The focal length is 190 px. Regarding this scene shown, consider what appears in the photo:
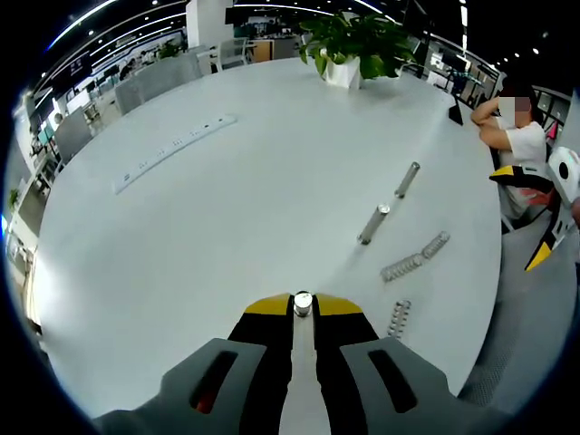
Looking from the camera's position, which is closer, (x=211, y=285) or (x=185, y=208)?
(x=211, y=285)

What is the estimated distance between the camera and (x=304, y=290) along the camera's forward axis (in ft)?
0.56

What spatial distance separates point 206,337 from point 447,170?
0.47m

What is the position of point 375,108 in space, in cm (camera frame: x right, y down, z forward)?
(21.1, -28.2, 43.9)

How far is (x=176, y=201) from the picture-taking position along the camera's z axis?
0.23 metres

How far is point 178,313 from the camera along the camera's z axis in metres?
0.15

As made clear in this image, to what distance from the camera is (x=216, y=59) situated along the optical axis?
1945mm

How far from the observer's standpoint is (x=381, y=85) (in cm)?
63.1

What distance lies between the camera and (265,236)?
0.20 metres

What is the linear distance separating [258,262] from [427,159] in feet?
1.17

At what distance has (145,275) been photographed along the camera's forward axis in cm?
16.3

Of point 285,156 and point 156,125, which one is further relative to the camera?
point 156,125

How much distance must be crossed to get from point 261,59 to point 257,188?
466.8cm

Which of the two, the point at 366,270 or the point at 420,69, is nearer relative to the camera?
the point at 366,270

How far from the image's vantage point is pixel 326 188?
0.25 metres

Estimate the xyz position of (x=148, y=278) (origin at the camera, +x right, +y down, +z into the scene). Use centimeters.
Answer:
(-17.2, 7.7, 16.1)

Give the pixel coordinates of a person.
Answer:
(517,127)

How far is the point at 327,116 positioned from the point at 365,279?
1.118ft
